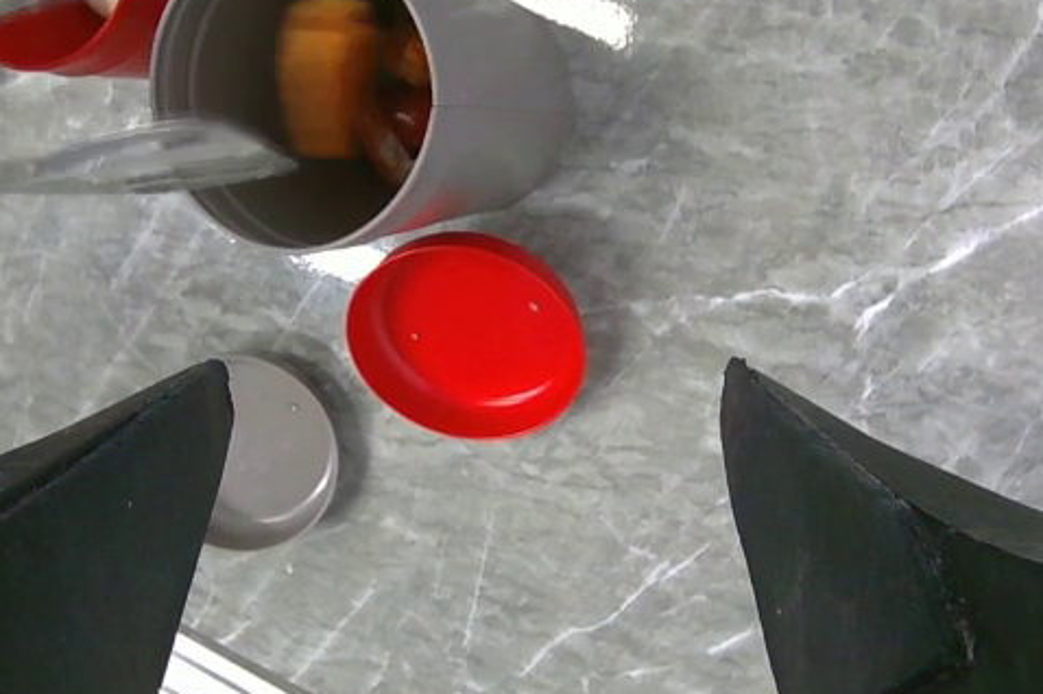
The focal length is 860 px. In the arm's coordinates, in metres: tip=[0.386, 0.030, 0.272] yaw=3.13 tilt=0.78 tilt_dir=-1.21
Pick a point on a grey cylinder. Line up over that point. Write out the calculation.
Grey cylinder: pixel (500, 84)
Spot straight below the gripper: (691, 233)
Error right in the image ~ -0.054 m
Error up in the image ~ 0.060 m
Image right, in the arm's axes = (cos(yaw), sin(yaw)) = (cos(3.13), sin(3.13)) = (-1.000, 0.012)
Image up, in the arm's axes = (-sin(yaw), cos(yaw)) = (-0.012, -1.000)
Move = error right * image right + error up * image up = -0.054 * (-1.000, 0.012) + 0.060 * (-0.012, -1.000) = (0.053, -0.061) m
Target = tip + move = (0.386, 0.030) + (0.053, -0.061) = (0.439, -0.031) m
Length of the move = sqrt(0.053**2 + (-0.061)**2) = 0.081 m
Already lined up (within 0.02 m)? 0.081 >= 0.02, so no
